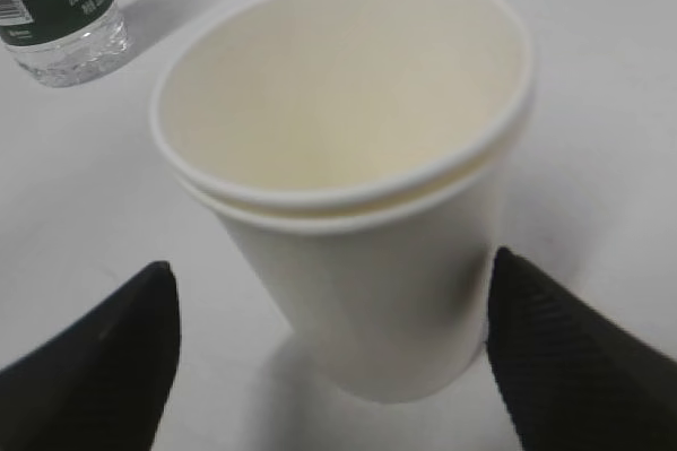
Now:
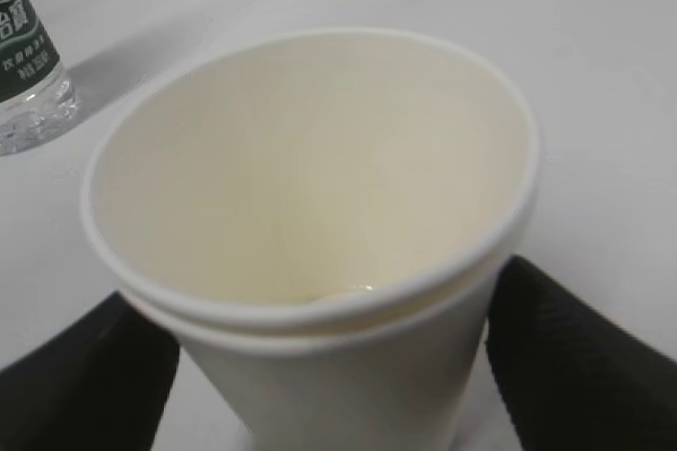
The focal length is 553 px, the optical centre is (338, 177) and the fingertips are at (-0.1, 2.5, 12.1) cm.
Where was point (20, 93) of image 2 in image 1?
[81, 28]
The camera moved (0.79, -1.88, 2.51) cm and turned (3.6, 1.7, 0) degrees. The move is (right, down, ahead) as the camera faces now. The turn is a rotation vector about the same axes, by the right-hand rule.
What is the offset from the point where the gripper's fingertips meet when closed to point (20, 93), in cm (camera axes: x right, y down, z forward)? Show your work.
In image 1: (81, 28)
Lens distortion: small
Without the rotation = (81, 28) rotated by (-3.6, -1.7, 0) degrees = (65, 63)
Shift in x = 65 - 20 = 45 px
Pixels from centre = 65 - 338 = -273 px
Depth = (focal length * move right - pixels from centre * move ahead) / shift = (553 * 0.79 - (-273) * 2.51) / 45 = (436.87 - (-685.23)) / 45 = 1122.1 / 45 = 24.9 cm
Right of the camera ~ -14.1 cm
Down from the camera ~ -3.7 cm
From the fingertips = (right, down, depth) - fingertips = (-14.1, -3.7, 24.9) - (-0.1, 2.5, 12.1) = (-14.0, -6.2, 12.8) cm
Is that point where the fingertips would close? no
